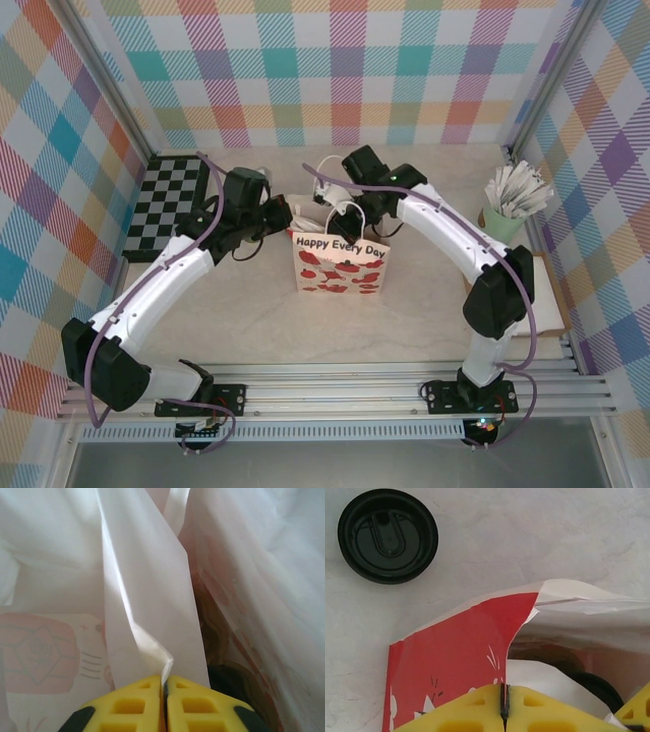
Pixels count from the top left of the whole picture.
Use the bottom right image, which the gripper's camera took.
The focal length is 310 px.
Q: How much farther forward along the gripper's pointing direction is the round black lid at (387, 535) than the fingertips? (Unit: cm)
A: around 23.1 centimetres
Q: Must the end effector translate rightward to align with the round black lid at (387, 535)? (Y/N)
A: N
